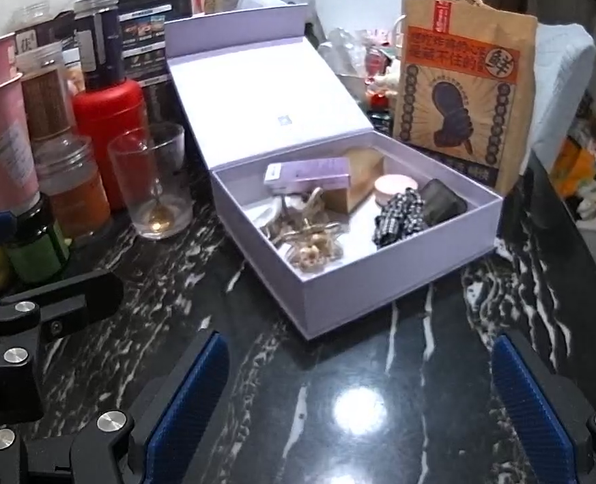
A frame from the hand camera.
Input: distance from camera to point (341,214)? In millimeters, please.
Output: 461 mm
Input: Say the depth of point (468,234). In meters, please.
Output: 0.362 m
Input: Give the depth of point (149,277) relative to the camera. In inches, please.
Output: 15.8 in
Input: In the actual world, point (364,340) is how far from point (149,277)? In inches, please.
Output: 8.7 in
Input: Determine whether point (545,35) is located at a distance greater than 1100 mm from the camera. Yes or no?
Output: No
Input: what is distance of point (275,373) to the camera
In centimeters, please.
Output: 29.9 cm
